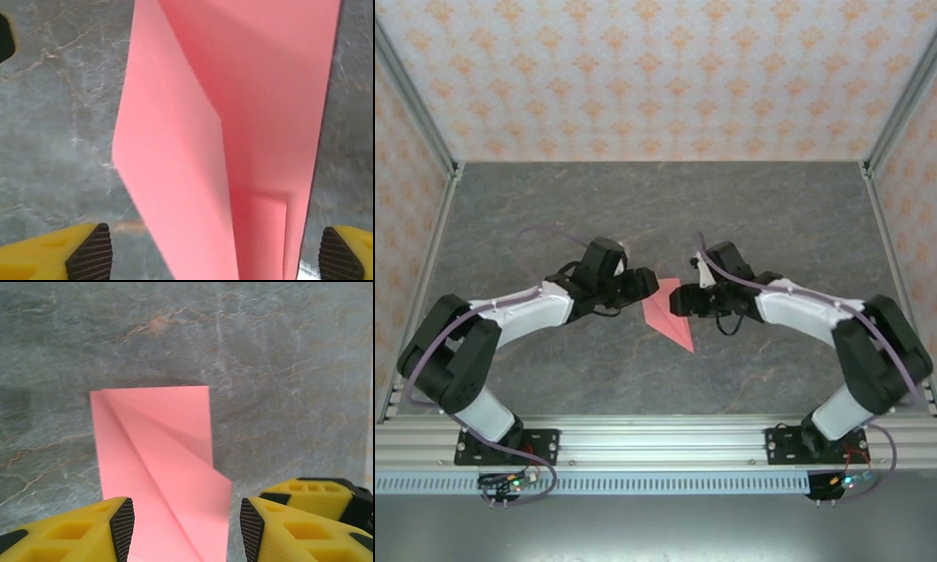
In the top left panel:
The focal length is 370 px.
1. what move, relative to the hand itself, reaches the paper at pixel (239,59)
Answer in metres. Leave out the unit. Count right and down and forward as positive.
0.009, -0.024, 0.070
